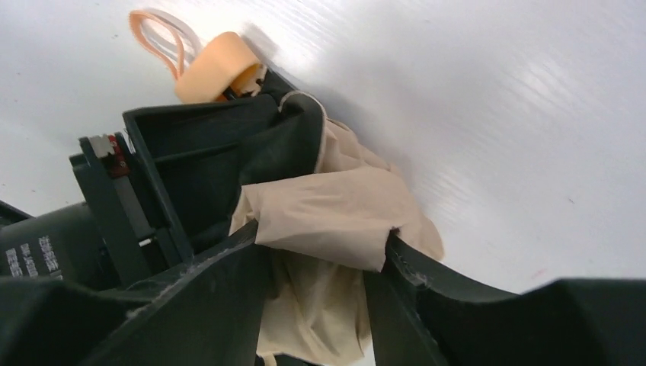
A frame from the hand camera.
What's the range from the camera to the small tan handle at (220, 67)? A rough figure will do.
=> 18 centimeters
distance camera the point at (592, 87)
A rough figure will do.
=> 19 centimeters
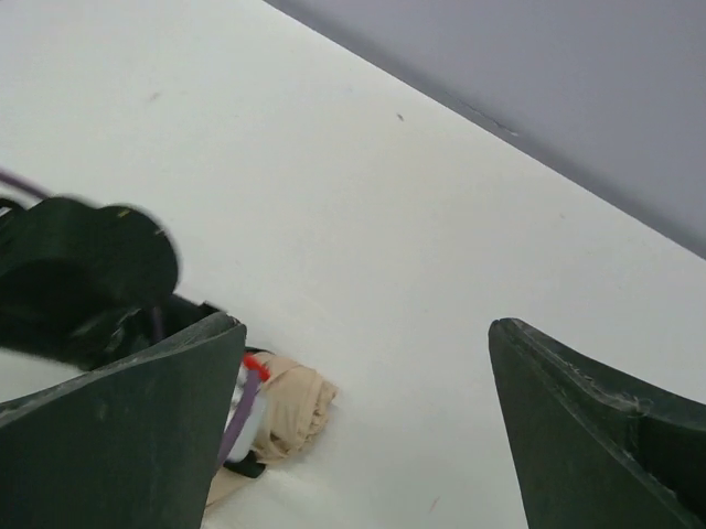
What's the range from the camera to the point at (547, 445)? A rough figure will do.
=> 10 centimeters
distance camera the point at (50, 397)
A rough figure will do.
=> 8 centimeters
